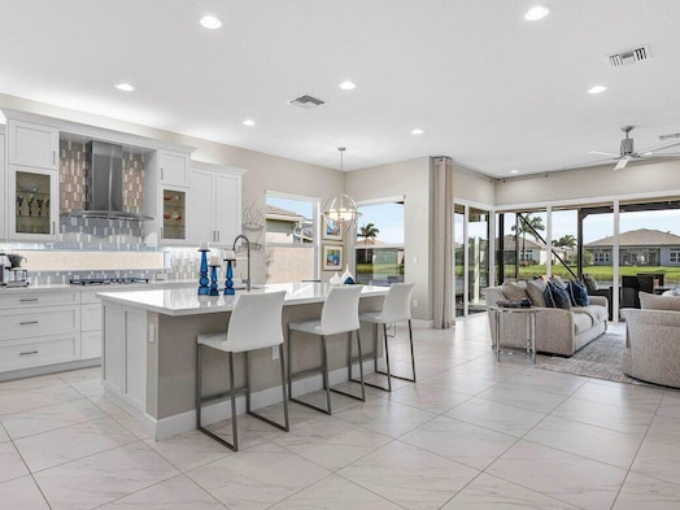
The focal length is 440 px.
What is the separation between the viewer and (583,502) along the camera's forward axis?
87.1 inches

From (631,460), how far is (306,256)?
19.0 ft

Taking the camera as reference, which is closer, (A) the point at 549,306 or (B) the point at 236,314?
(B) the point at 236,314

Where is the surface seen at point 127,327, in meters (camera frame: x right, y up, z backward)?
(-1.54, -0.53, -3.16)

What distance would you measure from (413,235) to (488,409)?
4294 mm

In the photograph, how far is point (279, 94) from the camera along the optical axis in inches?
177

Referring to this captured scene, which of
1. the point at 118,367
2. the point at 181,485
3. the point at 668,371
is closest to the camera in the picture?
the point at 181,485

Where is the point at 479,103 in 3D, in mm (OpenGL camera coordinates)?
(1502, 1641, -4765)

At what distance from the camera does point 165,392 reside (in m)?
2.88

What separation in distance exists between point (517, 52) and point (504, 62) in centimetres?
19

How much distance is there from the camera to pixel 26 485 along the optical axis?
225cm

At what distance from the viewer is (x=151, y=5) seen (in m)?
2.88

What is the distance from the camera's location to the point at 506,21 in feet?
10.2

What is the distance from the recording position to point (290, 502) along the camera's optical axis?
215cm

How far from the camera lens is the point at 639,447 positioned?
287 centimetres

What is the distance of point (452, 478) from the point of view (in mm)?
2427

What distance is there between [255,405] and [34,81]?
12.1 ft

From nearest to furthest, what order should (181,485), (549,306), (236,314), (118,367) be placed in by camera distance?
(181,485), (236,314), (118,367), (549,306)

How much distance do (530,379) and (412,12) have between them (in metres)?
3.47

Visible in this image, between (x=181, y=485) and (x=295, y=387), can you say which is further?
(x=295, y=387)

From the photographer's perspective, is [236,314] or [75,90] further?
[75,90]

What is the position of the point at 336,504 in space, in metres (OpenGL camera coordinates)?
(-0.02, -1.21, -2.16)

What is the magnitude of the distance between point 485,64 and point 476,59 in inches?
5.6
